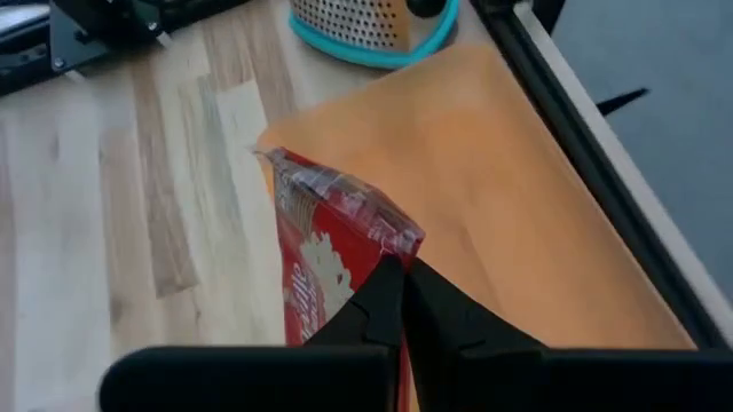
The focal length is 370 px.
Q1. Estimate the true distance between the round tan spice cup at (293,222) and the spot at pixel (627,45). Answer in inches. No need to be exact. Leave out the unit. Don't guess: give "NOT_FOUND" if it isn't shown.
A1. NOT_FOUND

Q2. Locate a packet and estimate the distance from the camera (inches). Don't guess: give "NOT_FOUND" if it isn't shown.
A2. (321,275), 6 inches

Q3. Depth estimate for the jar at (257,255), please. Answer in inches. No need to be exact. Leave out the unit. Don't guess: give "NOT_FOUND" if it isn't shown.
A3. NOT_FOUND

